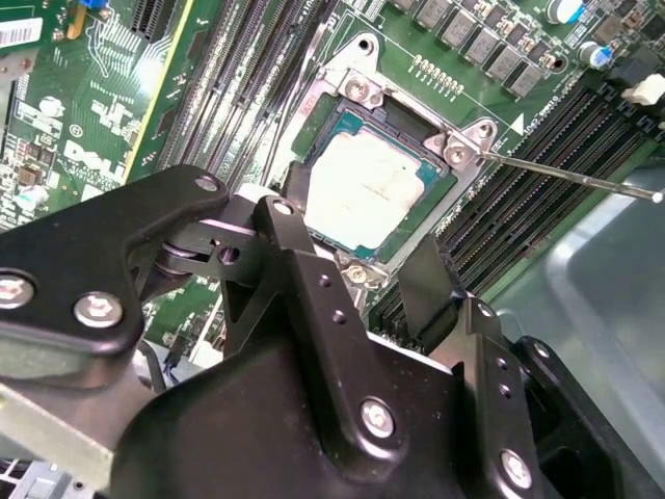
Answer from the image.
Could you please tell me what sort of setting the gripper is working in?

Over a computer motherboard

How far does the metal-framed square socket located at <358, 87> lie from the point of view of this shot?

5.9 inches

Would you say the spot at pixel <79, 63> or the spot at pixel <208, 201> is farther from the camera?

the spot at pixel <79, 63>

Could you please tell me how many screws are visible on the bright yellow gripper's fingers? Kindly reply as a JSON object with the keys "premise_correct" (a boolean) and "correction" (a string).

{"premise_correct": false, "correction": "The gripper is black, not bright yellow, and several screws are visible on it."}

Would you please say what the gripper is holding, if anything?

Nothing clearly held; its fingers are open

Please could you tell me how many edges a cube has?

Twelve edges

